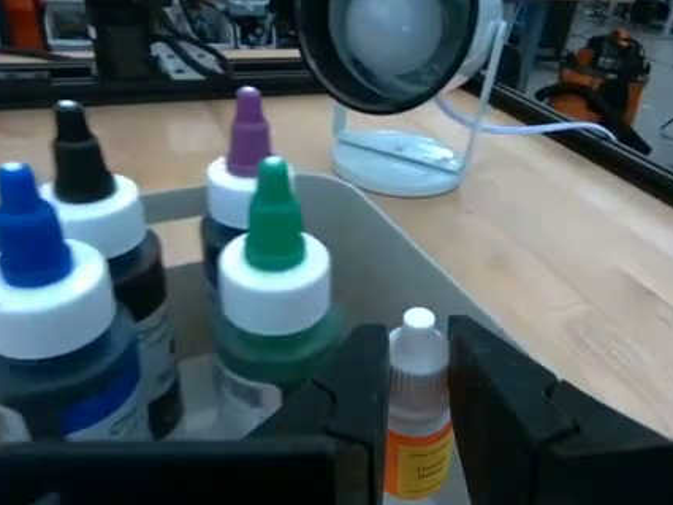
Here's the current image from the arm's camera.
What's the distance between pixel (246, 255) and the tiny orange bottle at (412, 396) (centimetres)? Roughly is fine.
5 centimetres

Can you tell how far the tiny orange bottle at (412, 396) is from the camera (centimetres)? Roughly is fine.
10 centimetres

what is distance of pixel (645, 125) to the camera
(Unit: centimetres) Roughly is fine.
304 centimetres

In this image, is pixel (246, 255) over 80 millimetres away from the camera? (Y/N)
Y

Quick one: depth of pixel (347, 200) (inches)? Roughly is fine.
8 inches

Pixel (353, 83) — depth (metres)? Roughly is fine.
0.32 metres

